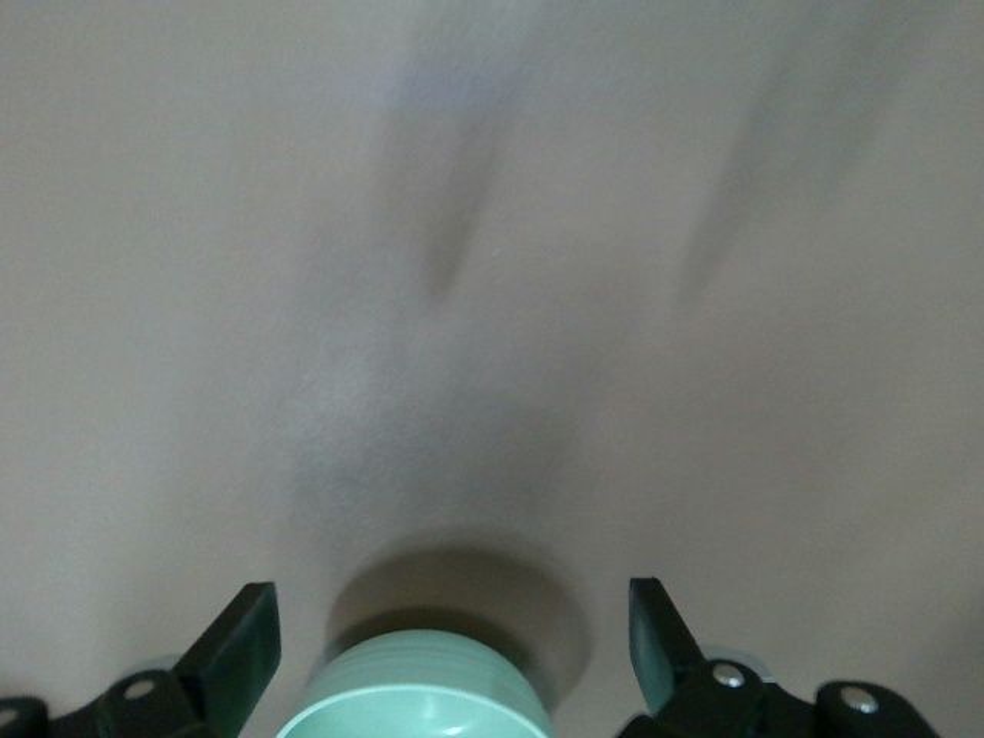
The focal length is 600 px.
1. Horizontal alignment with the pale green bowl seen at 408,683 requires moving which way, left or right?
left
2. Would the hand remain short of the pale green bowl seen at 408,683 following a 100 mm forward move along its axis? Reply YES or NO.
NO
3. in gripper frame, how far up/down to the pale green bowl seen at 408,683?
down: 75 mm
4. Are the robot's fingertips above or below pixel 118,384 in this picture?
below
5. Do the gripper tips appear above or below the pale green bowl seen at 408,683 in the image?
above
